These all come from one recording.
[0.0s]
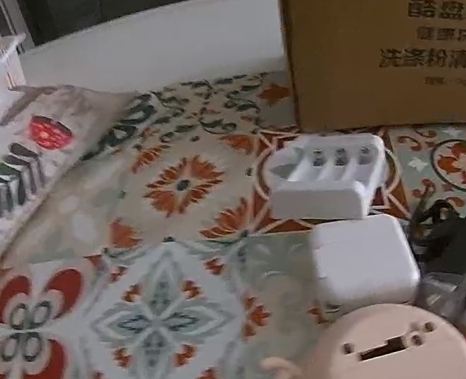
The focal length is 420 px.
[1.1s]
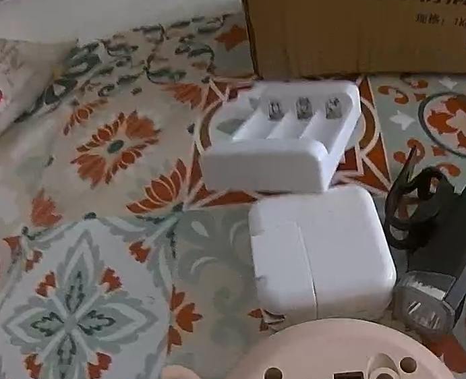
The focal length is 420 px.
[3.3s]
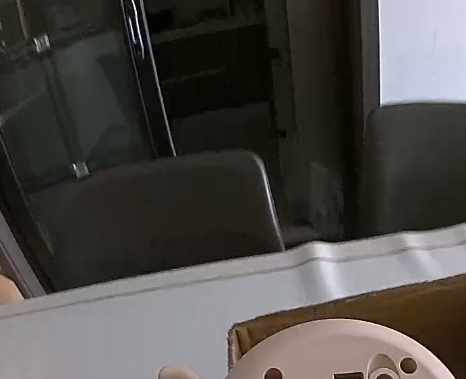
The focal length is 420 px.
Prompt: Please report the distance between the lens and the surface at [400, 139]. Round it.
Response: 27in

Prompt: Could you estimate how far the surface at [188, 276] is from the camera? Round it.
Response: 22in

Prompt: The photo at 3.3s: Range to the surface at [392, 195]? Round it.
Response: 28in

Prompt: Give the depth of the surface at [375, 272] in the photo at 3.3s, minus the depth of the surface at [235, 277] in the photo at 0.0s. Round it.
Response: 11in

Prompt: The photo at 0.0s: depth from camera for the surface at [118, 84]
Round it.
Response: 17in

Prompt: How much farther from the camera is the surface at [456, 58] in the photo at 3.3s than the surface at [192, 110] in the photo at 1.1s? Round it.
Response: 38in

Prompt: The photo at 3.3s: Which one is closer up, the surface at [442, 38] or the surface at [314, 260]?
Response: The surface at [314, 260]

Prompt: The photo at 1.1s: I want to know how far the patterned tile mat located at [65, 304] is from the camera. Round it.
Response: 7in

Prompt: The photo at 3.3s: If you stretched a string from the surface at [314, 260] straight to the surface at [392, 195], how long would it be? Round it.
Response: 11in

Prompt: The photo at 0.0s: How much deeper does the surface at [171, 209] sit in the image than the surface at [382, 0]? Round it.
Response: 2in

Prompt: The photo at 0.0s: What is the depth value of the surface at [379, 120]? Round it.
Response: 11in

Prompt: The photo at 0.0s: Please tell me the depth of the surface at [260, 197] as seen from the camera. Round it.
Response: 10in

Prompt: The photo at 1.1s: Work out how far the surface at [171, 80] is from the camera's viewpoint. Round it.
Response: 10in

